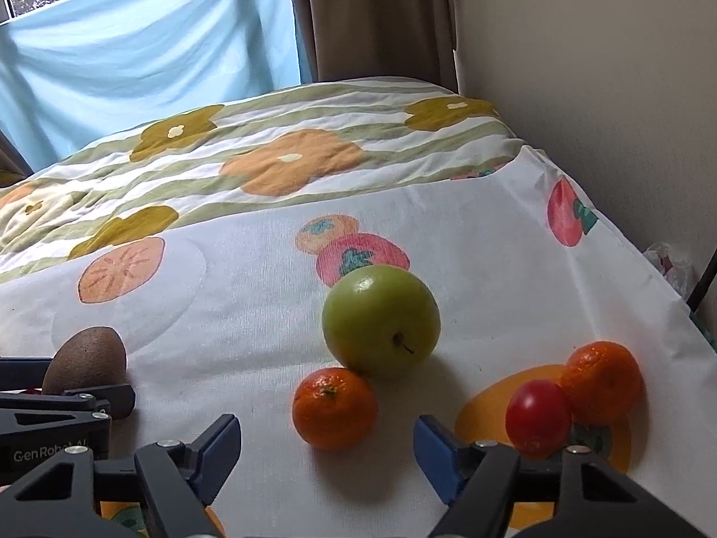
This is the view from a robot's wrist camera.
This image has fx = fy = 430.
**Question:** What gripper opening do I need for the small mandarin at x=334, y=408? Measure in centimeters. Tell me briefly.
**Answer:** The span of the small mandarin at x=334, y=408 from edge to edge is 3.7 centimeters.

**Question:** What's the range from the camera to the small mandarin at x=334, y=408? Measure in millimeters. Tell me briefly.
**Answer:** The distance from the camera to the small mandarin at x=334, y=408 is 170 millimeters.

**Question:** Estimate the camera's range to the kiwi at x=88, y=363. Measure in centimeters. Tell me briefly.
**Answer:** The kiwi at x=88, y=363 is at a depth of 20.0 centimeters.

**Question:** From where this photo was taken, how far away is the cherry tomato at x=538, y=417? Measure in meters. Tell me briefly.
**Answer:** In this image, the depth of the cherry tomato at x=538, y=417 is roughly 0.158 meters.

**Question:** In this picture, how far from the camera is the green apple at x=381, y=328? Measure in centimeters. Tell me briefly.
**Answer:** The camera is separated from the green apple at x=381, y=328 by 18.0 centimeters.

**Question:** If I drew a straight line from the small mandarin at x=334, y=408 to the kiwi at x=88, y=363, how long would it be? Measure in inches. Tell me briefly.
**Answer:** As the crow flies, the small mandarin at x=334, y=408 to the kiwi at x=88, y=363 is 5.2 inches.

